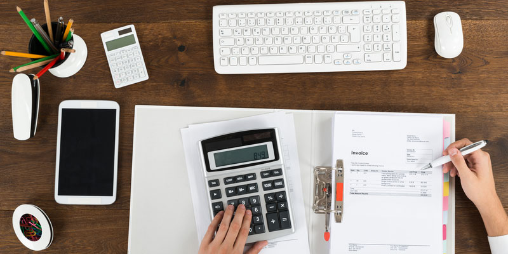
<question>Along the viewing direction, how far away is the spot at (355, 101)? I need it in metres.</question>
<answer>0.801 m.</answer>
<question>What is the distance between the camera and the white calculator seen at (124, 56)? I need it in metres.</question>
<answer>0.805 m.</answer>
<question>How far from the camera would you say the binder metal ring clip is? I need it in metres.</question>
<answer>0.789 m.</answer>
